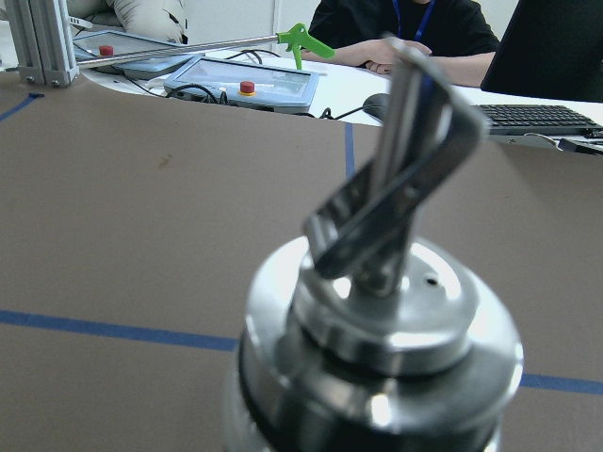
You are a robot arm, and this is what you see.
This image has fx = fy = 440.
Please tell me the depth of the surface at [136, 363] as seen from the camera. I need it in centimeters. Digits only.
25.6
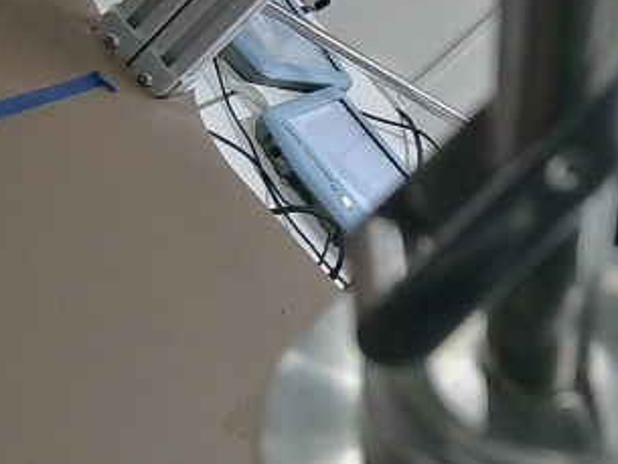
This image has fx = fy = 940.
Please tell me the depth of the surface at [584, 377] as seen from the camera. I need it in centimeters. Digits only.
15.2
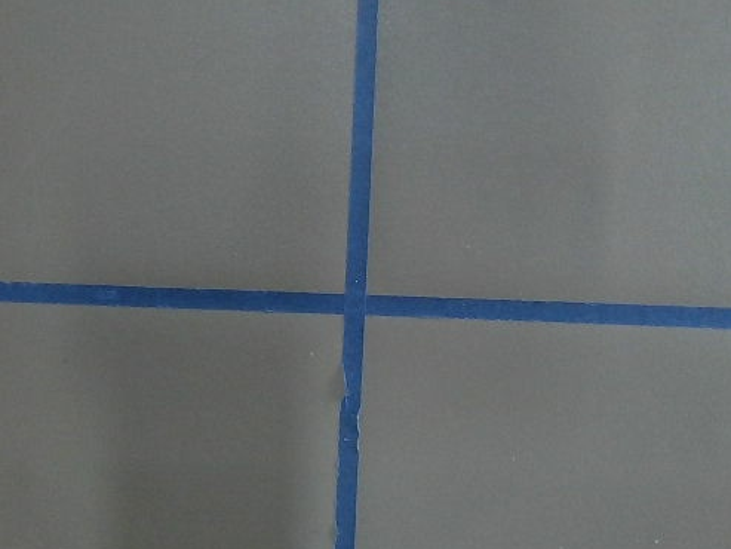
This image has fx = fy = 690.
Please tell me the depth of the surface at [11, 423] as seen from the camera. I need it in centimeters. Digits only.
33.6
